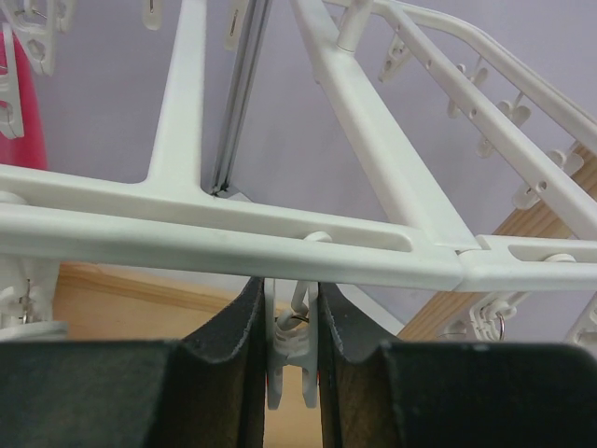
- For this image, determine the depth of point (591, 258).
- 15.5 centimetres.
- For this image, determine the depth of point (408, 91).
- 54.7 centimetres.
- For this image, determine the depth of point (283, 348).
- 11.3 centimetres.
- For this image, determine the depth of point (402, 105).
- 56.0 centimetres.
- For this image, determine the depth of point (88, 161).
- 55.2 centimetres.
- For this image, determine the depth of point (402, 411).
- 3.2 centimetres.
